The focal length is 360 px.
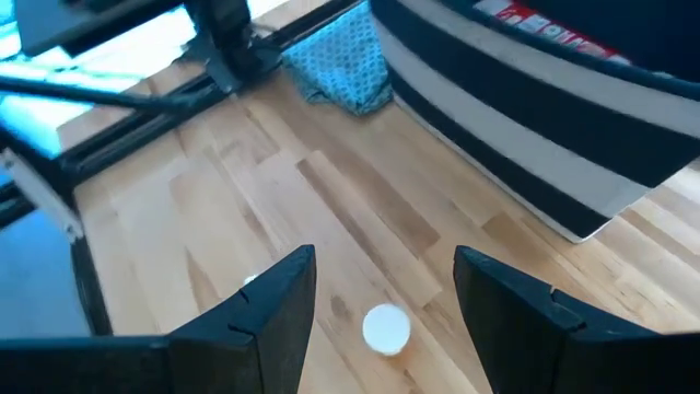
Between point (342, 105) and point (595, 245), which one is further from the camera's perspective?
point (342, 105)

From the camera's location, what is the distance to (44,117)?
711 millimetres

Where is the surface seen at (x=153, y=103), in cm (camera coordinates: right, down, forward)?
(-34.4, -16.1, 59.7)

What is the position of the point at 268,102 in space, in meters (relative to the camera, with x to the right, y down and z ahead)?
(-0.159, -0.172, 0.635)

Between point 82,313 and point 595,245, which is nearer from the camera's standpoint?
point 595,245

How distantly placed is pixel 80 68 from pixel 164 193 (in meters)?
0.478

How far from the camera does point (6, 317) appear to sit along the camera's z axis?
1.609 feet

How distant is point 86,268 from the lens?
1.680ft

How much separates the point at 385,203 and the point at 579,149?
24.9 centimetres

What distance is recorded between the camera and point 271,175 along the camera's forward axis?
21.55 inches

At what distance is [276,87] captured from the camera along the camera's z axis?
2.141ft

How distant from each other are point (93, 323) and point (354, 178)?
1.300 feet

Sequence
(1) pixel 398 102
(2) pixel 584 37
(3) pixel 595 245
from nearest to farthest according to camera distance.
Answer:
(3) pixel 595 245 → (2) pixel 584 37 → (1) pixel 398 102

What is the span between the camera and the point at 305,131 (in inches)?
22.93

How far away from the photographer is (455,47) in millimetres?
315

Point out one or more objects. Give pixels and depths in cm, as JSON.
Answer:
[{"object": "small white bottle", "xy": [385, 329], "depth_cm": 34.0}]

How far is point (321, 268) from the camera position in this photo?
45.5cm

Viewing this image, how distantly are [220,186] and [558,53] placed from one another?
0.476m
